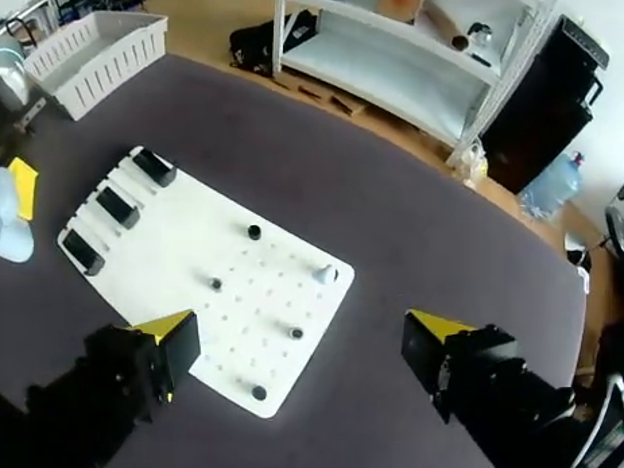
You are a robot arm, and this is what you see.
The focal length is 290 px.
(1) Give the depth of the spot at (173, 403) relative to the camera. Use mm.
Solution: The spot at (173, 403) sits about 197 millimeters away.
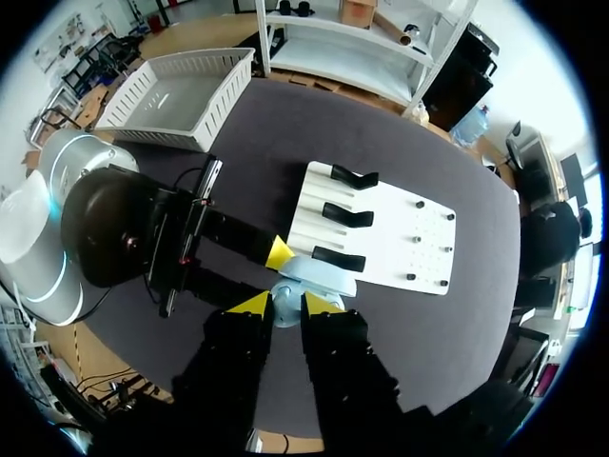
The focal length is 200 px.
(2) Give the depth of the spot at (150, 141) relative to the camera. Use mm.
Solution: The spot at (150, 141) sits about 303 millimeters away.
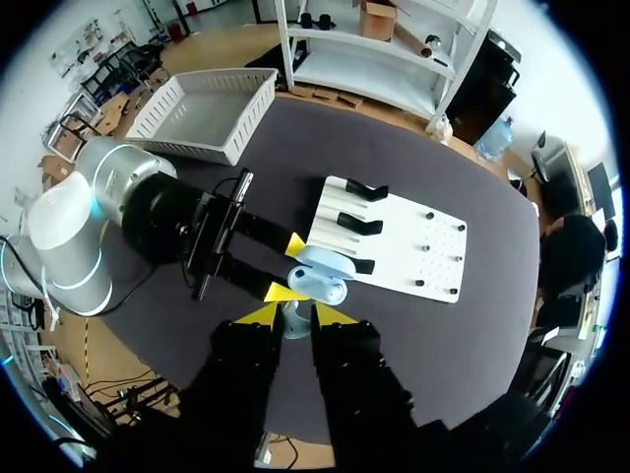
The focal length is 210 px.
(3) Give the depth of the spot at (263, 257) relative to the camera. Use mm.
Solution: The spot at (263, 257) sits about 329 millimeters away.
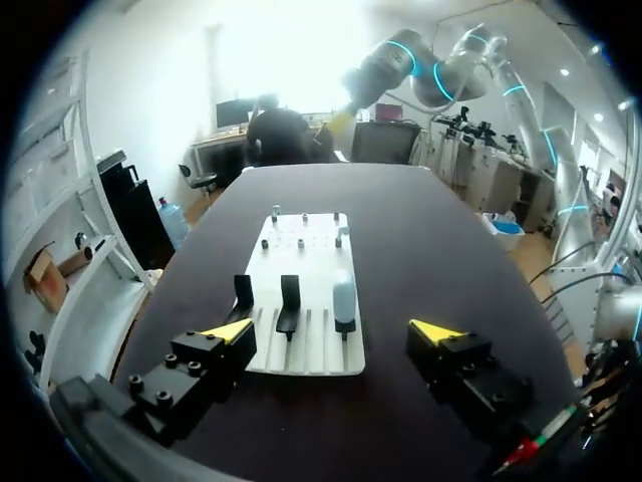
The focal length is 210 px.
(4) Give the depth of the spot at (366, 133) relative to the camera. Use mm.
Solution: The spot at (366, 133) sits about 1134 millimeters away.
